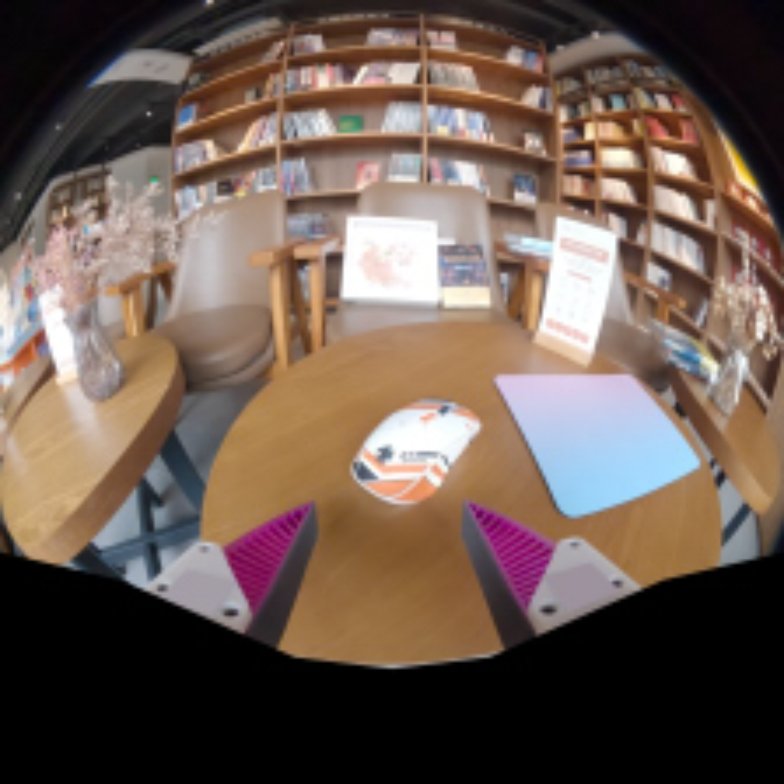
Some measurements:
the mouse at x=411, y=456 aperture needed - 6.3 cm
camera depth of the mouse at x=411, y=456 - 21.6 cm
